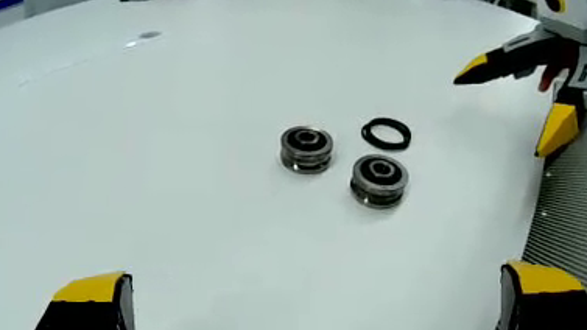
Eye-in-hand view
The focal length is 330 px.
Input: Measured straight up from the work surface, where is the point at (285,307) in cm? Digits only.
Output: 0.0
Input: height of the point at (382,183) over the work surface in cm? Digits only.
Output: 1.9
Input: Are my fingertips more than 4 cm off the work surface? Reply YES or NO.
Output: YES
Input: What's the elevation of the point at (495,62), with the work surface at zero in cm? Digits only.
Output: 7.3
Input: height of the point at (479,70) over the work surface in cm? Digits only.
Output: 5.9
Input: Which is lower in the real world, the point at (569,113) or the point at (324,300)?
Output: point at (324,300)
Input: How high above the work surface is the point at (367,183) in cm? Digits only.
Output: 1.8
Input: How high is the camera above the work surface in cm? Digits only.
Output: 17.0
